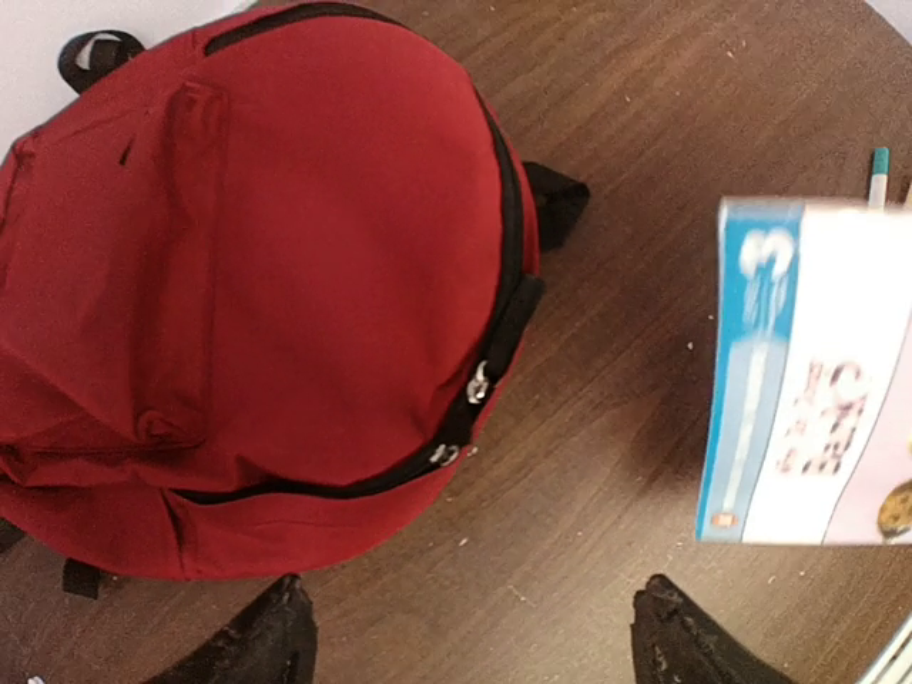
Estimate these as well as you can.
1. If the book located at column 808, row 452 and the black strap located at column 111, row 49 were slid sideways until both sat on one line of sight from the camera, which would block the view of the other, the black strap located at column 111, row 49 or the book located at column 808, row 452?
[1] the black strap [2] the book
2
2. Which border of the frame, left or right, lies furthest from the black strap located at column 111, row 49?
[1] right [2] left
1
3. If the black strap located at column 111, row 49 and the book located at column 808, row 452 were packed in a box in reverse order from how the photo shows them, which side would the book located at column 808, row 452 be on, left or right?
[1] right [2] left
2
4. Advising a photographer using on-camera flash on two matching objects: which risks being overexposed, the black strap located at column 111, row 49 or the book located at column 808, row 452?
[1] the book [2] the black strap
1
